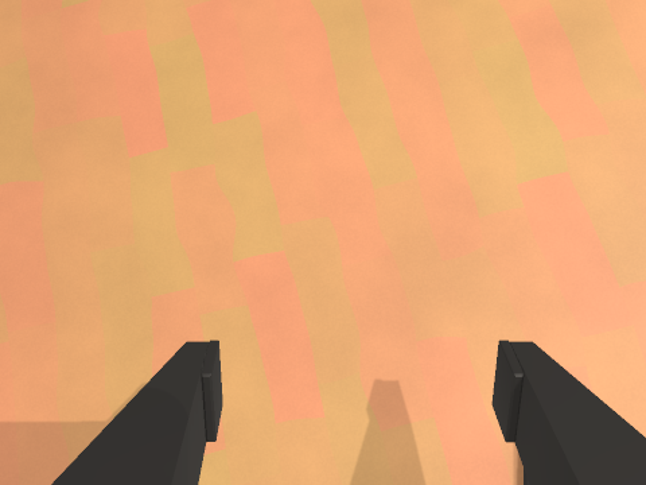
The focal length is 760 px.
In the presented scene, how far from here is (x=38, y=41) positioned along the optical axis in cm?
31.5

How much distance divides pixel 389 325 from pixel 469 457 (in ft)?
0.16

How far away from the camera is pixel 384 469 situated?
9.54 inches

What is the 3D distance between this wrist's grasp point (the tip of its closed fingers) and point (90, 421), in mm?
121

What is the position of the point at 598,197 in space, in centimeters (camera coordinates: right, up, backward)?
(9.5, 1.6, -26.8)

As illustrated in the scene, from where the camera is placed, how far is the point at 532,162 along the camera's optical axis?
27.5 centimetres

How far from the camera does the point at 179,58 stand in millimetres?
305

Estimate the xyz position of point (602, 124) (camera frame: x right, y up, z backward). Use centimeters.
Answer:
(10.0, 4.2, -27.8)

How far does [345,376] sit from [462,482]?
49mm

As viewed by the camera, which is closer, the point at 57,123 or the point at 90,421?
the point at 90,421

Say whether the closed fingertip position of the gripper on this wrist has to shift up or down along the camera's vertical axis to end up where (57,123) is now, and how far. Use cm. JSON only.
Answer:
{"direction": "up", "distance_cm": 7.7}

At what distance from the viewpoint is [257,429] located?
250 millimetres

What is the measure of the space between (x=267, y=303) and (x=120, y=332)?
0.05m

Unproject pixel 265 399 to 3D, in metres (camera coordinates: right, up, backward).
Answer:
(-0.019, -0.052, -0.254)

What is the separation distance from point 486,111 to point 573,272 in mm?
68

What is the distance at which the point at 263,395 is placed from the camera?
0.25m

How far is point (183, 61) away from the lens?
0.999 feet

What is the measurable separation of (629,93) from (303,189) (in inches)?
4.86

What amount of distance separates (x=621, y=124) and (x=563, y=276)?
0.06 m

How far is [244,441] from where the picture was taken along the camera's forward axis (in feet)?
0.82

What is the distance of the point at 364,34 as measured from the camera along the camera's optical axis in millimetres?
301
